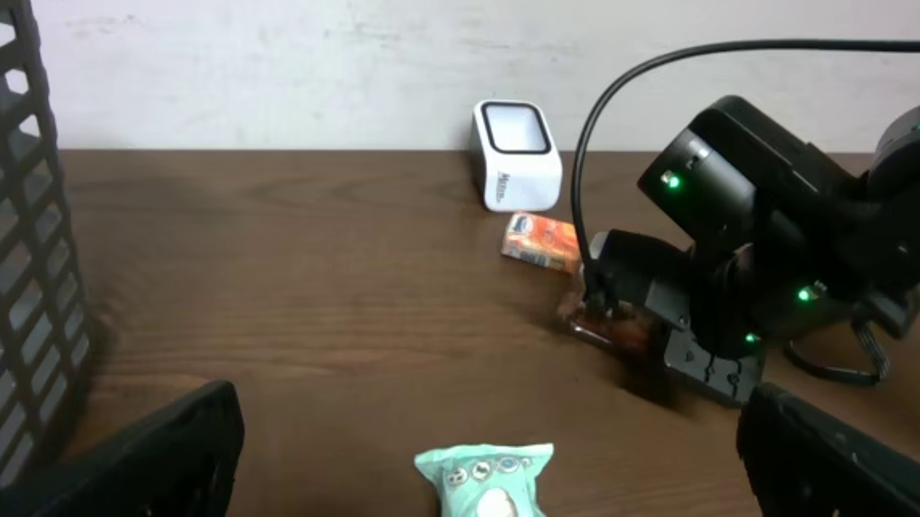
Q: In the image from the wrist camera, what shift lines the gripper up on the teal packet at (480, 475)? Use mm. Roughly is fine.
A: 3 mm to the left, 192 mm down
Q: My fingers vs the small orange packet at (538, 242): how far apart, left to right? Use mm. Roughly is fine.
A: 52 mm to the right
Q: Tell me whether the jaws would still fall short of the small orange packet at (538, 242) once pushed 600 mm along their axis. Return a boolean.
A: False
Q: how far do I still have to push forward to be even with the teal packet at (480, 475)
Use mm. Roughly is fine.
A: Approximately 140 mm
